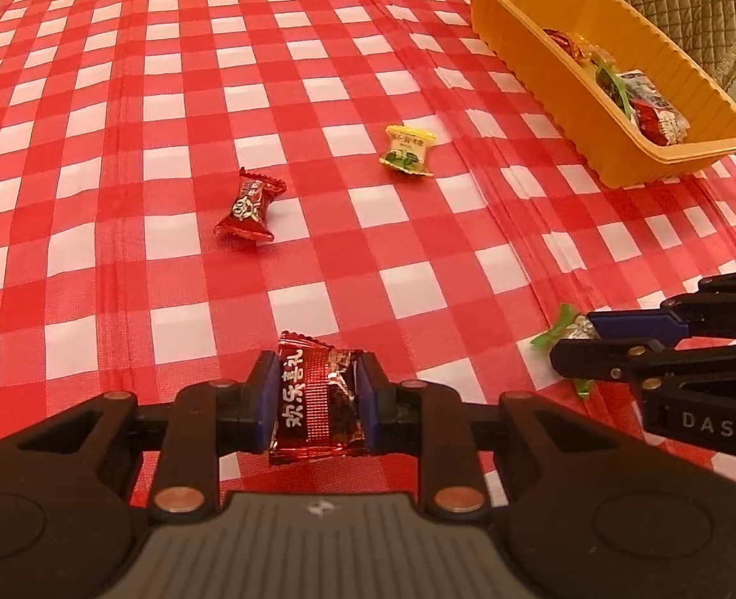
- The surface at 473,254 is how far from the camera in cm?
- 25.9 centimeters.
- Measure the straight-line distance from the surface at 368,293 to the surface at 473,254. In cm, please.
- 6.6 centimeters.
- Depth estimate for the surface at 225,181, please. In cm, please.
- 25.6 centimeters.
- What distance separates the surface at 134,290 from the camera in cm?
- 21.1 centimeters.
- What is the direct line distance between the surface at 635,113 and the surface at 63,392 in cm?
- 44.7 centimeters.
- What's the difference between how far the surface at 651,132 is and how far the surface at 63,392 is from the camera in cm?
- 15.4 centimeters.
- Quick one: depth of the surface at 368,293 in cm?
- 23.6 centimeters.
